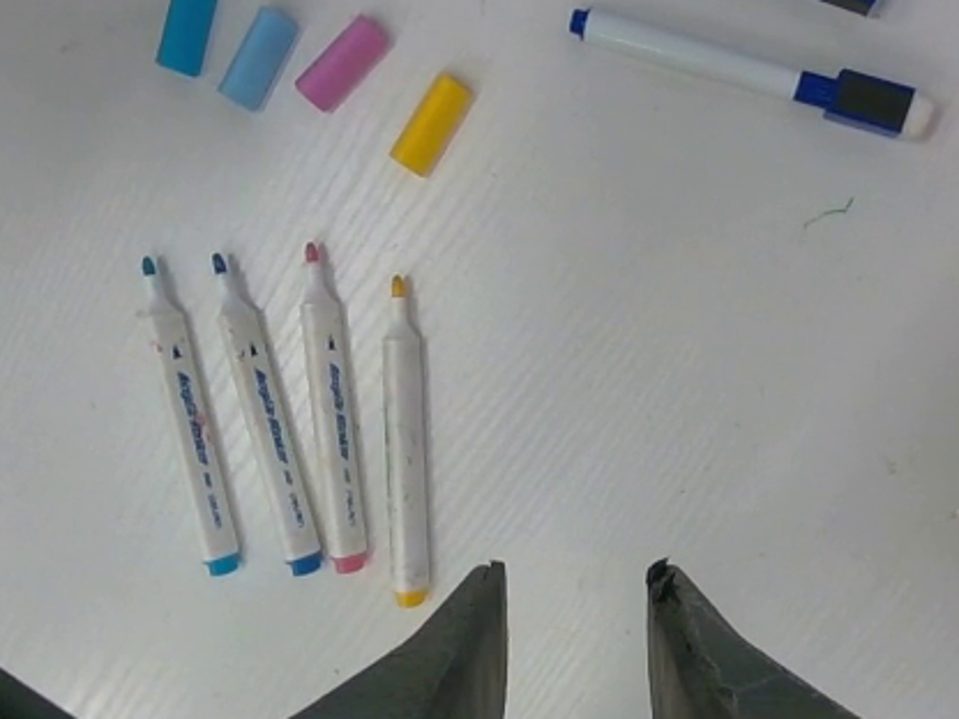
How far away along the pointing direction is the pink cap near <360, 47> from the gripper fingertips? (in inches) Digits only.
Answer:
7.7
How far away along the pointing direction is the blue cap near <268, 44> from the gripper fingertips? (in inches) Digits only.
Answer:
7.9
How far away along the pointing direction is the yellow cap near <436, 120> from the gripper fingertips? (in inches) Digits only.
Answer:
7.1
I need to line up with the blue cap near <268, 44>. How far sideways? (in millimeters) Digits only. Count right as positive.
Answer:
-97
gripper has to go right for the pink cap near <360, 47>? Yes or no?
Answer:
no
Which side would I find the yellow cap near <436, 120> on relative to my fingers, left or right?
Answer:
left
